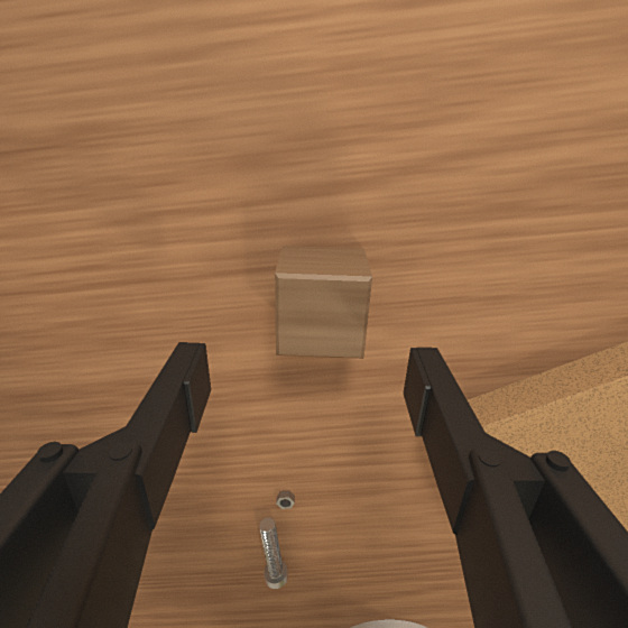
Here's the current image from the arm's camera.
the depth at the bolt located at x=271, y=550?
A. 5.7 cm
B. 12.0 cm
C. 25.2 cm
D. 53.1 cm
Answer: C
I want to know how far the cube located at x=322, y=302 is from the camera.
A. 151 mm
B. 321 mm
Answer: A
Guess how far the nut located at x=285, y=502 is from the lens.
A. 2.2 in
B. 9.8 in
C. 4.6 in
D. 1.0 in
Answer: B
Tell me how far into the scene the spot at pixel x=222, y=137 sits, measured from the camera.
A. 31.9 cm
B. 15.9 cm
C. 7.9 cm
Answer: B
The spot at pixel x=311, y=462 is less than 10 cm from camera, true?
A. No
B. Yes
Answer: A
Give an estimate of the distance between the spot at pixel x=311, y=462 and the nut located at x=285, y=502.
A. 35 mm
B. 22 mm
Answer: A
